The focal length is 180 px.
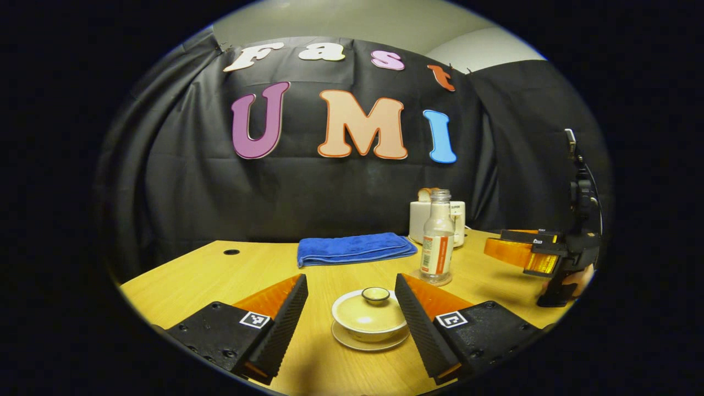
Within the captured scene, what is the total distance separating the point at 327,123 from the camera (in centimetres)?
57.9

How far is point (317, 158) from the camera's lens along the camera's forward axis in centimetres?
58.9

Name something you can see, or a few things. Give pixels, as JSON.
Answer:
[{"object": "cream teacup", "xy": [369, 318]}, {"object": "lid", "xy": [375, 296]}]

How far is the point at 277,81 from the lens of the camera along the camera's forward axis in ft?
1.734

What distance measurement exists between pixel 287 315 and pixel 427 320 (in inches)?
3.12

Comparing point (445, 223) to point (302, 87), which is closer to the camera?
point (445, 223)

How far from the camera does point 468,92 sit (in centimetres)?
69.6

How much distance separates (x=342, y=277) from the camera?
33.6 cm

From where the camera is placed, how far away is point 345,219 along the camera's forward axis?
62.8cm

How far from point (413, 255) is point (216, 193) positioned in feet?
2.331

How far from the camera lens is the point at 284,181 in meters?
0.576

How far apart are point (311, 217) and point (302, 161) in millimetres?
223

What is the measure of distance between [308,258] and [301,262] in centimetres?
2.4

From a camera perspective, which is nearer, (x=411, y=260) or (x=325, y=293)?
(x=325, y=293)

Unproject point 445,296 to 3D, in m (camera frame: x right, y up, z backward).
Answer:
(0.065, -0.073, -0.090)

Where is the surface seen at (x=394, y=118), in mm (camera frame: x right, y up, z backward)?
(182, 386, -633)

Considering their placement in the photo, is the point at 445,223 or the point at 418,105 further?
the point at 418,105

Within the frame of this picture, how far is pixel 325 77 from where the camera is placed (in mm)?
571
